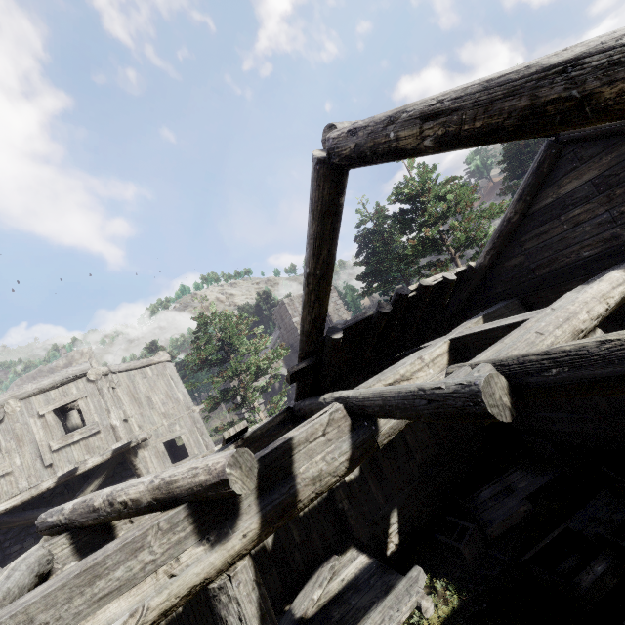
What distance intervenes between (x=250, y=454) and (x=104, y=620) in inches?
72.8

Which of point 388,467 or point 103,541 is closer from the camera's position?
point 103,541

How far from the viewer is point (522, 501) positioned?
639 centimetres

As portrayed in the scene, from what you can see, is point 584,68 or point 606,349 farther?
point 606,349

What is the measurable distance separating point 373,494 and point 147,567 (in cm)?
504

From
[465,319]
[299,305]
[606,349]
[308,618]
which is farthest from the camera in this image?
[299,305]

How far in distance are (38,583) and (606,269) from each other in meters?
9.95

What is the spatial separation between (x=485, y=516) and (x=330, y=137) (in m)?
7.66

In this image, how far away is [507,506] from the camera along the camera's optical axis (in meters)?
6.46

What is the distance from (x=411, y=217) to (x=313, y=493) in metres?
13.9

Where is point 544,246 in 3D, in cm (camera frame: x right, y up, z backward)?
(460, 131, -620)

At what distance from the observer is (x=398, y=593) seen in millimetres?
4801

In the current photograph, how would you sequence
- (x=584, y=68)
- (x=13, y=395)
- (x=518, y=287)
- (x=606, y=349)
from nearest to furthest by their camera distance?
(x=584, y=68) → (x=606, y=349) → (x=518, y=287) → (x=13, y=395)

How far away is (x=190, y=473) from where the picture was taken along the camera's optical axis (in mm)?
3398

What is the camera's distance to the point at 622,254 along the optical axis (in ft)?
17.2

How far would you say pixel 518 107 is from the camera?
191cm

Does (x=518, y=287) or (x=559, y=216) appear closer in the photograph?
(x=559, y=216)

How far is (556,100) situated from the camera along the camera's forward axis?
5.75 ft

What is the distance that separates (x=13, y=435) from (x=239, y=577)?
10501mm

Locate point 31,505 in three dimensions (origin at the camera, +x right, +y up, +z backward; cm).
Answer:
(-971, -667, -1080)

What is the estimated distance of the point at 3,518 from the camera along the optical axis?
9328 millimetres

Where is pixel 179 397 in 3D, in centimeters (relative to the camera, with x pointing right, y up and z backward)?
(-577, -370, -1352)

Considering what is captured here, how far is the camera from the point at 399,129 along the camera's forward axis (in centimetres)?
263
